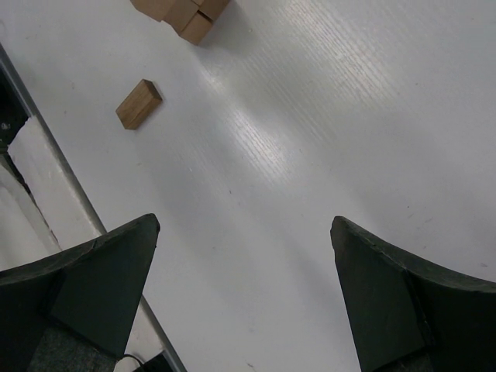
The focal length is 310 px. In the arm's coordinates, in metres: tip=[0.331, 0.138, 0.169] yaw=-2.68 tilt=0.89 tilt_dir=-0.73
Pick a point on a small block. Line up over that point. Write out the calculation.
Small block: pixel (143, 100)
Where the gripper would land: (320, 193)
Gap right in the picture ≈ -0.205 m
Gap up in the picture ≈ 0.103 m
Picture right, in the arm's axes = (cos(yaw), sin(yaw)) = (cos(-2.68), sin(-2.68)) = (-0.895, -0.445)
Picture up, in the arm's axes = (-sin(yaw), cos(yaw)) = (0.445, -0.895)
Move = gap right × picture right + gap up × picture up = -0.205 × (-0.895, -0.445) + 0.103 × (0.445, -0.895) = (0.229, -0.001) m
Goal = tip + move = (0.331, 0.138) + (0.229, -0.001) = (0.560, 0.137) m
Length of the move = √(0.229² + (-0.001)²) = 0.229 m
Lined up already (within 0.02 m)? 0.229 ≥ 0.02, so no
